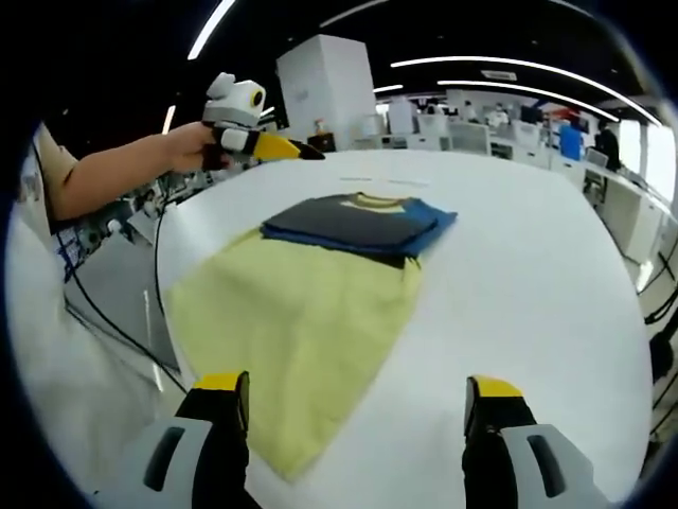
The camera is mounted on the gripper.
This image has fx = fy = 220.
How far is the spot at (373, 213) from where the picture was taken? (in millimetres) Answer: 364
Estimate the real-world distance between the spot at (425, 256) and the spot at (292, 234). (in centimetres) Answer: 21.0
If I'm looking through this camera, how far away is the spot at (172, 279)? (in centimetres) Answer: 33.0
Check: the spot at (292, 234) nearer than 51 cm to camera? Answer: Yes
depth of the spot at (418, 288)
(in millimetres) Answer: 209
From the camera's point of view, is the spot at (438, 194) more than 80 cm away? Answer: No
